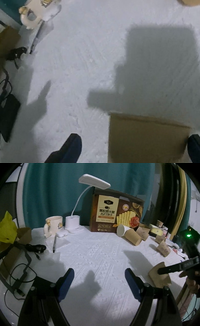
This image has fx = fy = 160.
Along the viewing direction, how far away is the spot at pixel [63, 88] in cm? 26.2
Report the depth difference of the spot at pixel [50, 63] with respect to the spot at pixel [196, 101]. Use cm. 18.0
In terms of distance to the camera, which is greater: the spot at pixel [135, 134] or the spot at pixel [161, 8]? spot at pixel [161, 8]
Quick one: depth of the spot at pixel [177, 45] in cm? 17.8
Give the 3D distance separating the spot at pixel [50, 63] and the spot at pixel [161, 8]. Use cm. 23.8
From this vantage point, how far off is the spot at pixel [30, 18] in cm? 44.8
